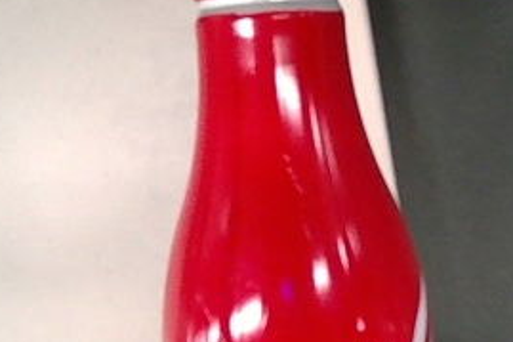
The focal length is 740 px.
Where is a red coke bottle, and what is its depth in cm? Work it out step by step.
Position in the image: (290, 266)
Edges: (170, 260), (416, 254)
Size in the image = √((416 − 170)² + (260 − 254)²) = 246 px
True size ≈ 4.3 cm
Distance from the camera = focal length × true size / size in the image = 740 × 4.3 / 246 = 12.9 cm
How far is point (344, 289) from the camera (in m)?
0.119
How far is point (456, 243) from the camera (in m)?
0.224
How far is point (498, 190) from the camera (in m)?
0.222
